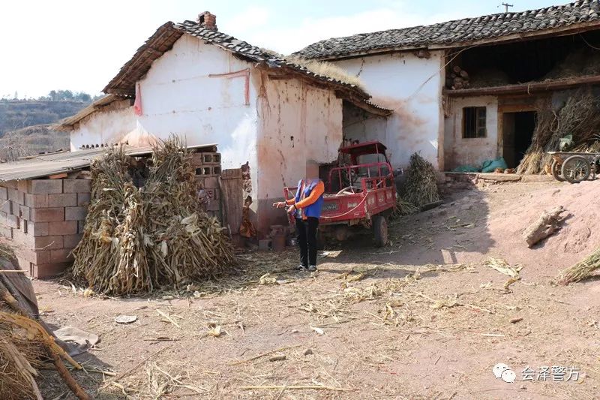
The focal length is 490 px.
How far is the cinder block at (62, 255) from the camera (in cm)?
775.4
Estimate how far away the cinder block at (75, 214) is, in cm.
780.9
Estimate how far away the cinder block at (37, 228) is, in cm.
754.3
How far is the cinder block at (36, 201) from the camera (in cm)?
753.9
